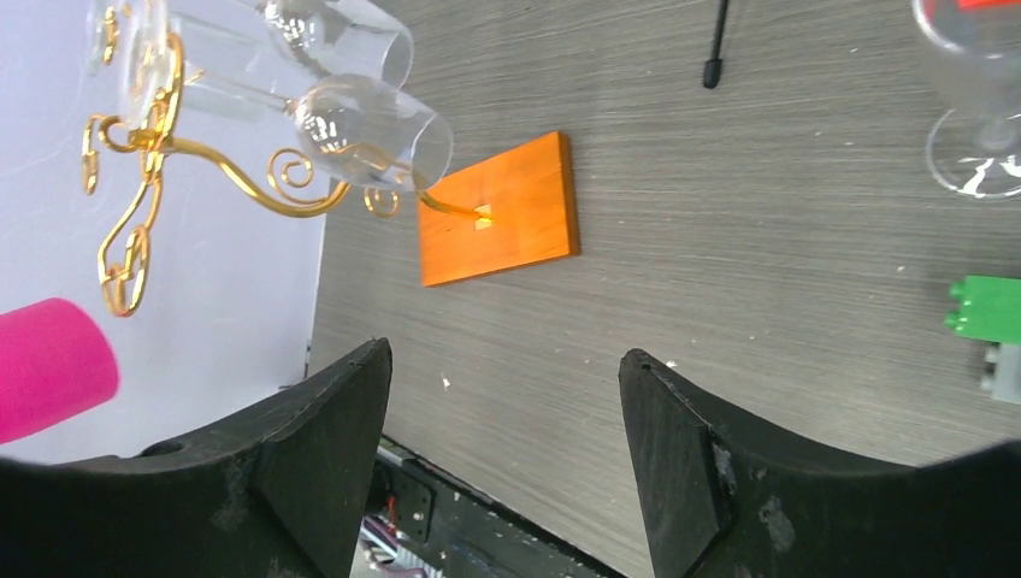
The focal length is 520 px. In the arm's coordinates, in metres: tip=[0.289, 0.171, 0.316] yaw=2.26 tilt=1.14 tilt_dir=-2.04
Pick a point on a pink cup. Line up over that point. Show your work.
Pink cup: at (58, 364)
Where the gripper would land: (785, 346)
Offset right in the image ≈ -0.319 m
Offset up in the image ≈ -0.012 m
Image right, in the arm's axes = (cos(yaw), sin(yaw)) = (cos(2.26), sin(2.26)) = (-0.636, 0.772)
Image up, in the arm's axes = (-sin(yaw), cos(yaw)) = (-0.772, -0.636)
Move = offset right * image right + offset up * image up = -0.319 * (-0.636, 0.772) + (-0.012) * (-0.772, -0.636) = (0.212, -0.239) m
Goal = tip + move = (0.289, 0.171) + (0.212, -0.239) = (0.501, -0.068) m
Distance to move = sqrt(0.212^2 + (-0.239)^2) = 0.319 m
Lined up already (within 0.02 m)? 0.319 >= 0.02, so no
